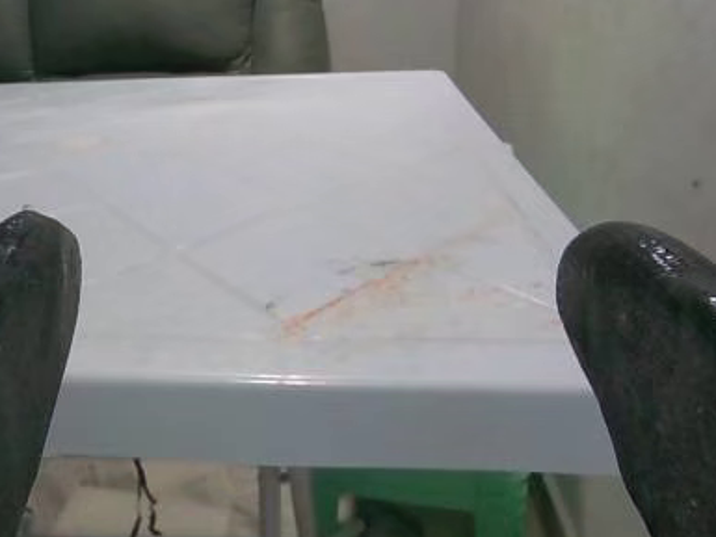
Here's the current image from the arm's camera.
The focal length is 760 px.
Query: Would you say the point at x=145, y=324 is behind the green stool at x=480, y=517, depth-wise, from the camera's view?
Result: no
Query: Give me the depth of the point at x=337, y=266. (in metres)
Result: Depth: 0.399 m.
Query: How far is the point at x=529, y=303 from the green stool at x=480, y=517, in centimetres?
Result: Somewhere around 89.3 cm.
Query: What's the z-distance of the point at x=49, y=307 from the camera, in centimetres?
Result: That's 8.5 cm.
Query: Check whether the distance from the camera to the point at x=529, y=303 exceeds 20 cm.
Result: yes
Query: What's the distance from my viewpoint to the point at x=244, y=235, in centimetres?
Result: Maybe 43.9 cm.
